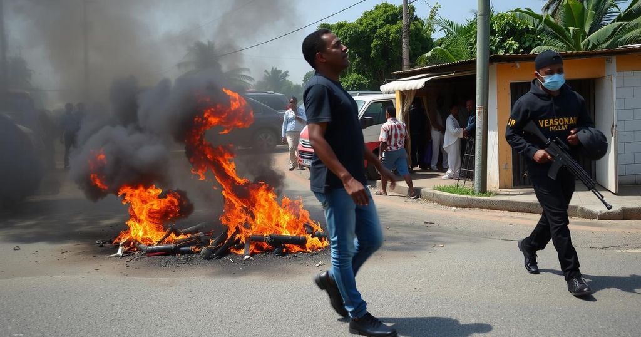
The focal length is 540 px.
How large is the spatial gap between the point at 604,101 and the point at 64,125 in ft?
29.8

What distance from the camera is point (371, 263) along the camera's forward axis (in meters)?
5.17

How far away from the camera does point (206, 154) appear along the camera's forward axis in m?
6.41

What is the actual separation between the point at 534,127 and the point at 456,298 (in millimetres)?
1479

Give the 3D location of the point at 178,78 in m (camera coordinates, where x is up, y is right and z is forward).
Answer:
(1.15, -1.81, 6.87)

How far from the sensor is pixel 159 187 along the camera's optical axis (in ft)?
21.9

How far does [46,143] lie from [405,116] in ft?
24.9

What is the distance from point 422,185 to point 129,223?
6117 mm

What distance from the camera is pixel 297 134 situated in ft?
44.9

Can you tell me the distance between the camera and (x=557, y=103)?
426cm

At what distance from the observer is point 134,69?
8805 millimetres

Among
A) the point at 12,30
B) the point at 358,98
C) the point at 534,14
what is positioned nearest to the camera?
the point at 12,30

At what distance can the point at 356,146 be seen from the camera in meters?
3.29

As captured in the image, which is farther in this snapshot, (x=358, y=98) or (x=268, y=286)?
(x=358, y=98)

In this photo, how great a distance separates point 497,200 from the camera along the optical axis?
8.43 m

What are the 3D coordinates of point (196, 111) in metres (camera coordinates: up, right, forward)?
(0.68, -1.49, 6.43)

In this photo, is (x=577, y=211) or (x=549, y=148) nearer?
(x=549, y=148)

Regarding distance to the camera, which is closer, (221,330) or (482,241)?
(221,330)

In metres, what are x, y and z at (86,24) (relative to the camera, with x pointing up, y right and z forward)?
(2.43, -3.96, 9.09)

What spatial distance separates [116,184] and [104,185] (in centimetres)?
22

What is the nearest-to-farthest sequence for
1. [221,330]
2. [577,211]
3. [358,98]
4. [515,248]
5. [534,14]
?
[221,330], [515,248], [577,211], [358,98], [534,14]

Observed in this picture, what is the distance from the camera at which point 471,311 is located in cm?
382

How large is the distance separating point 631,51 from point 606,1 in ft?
50.5
